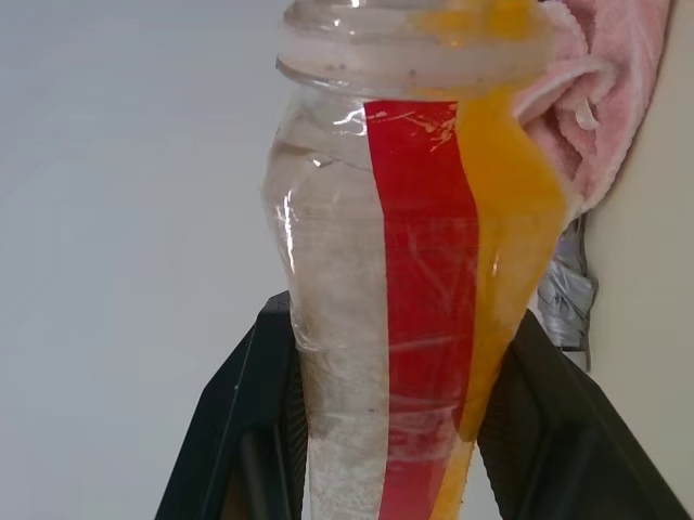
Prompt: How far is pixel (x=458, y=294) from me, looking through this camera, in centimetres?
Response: 6 centimetres

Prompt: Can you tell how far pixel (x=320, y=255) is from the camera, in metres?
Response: 0.06 metres

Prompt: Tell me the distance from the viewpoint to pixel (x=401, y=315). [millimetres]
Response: 63 millimetres

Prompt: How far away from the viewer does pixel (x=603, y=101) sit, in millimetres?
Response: 375 millimetres

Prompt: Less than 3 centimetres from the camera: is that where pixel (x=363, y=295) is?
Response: No

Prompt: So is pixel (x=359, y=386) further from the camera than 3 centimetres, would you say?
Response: Yes

